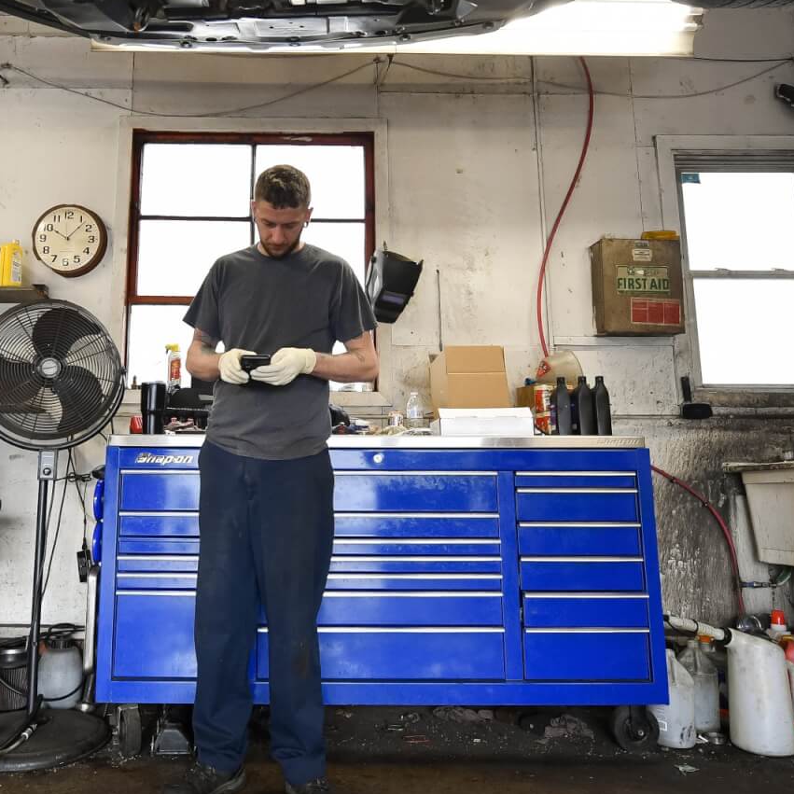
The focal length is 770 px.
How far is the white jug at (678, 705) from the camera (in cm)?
242.4
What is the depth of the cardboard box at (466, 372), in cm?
293.0
